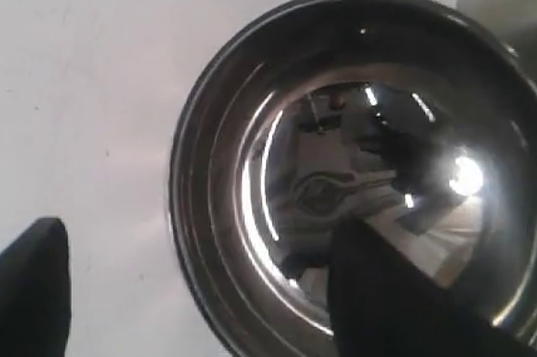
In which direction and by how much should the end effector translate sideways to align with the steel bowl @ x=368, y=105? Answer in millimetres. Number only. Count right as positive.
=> +51
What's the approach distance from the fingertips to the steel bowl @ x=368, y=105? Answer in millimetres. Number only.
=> 73
